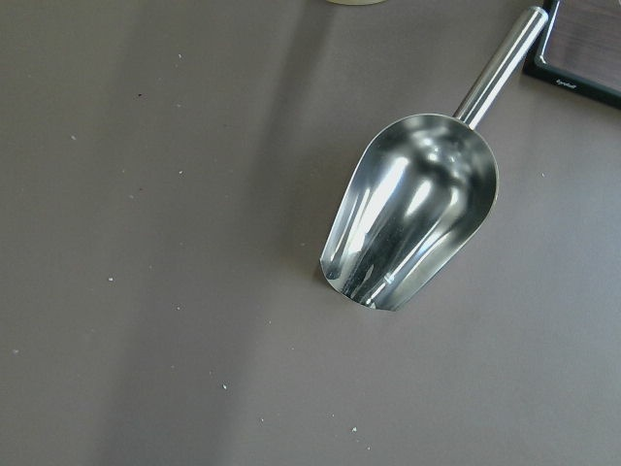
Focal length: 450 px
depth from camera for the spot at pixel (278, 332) 339 mm
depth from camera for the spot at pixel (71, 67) 345 mm
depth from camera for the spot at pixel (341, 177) 349 mm
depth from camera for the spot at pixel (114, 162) 342 mm
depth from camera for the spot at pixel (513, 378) 345 mm
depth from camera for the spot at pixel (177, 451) 330 mm
